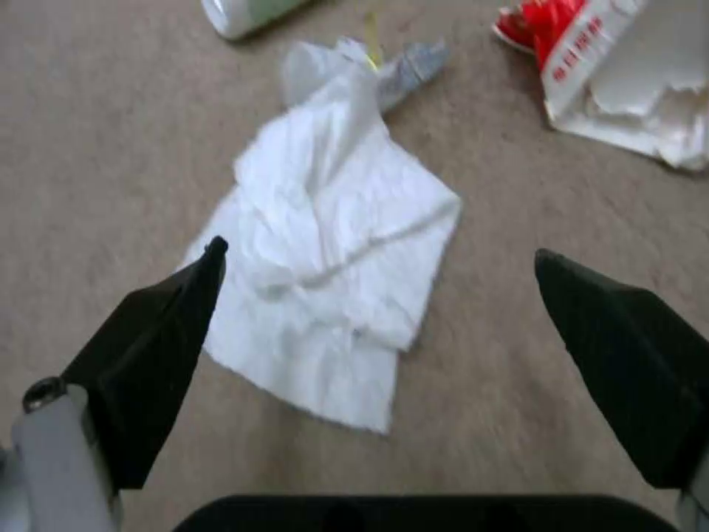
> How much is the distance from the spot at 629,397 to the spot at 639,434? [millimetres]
6 millimetres
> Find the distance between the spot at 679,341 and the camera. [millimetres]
78 millimetres
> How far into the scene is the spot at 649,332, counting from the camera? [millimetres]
80 millimetres
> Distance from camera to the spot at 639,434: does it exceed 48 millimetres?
Yes
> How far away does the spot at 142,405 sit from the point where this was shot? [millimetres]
77 millimetres
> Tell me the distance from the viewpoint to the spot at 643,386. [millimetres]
79 millimetres
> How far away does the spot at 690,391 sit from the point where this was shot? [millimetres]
69 millimetres
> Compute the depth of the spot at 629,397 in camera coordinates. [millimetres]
84 millimetres
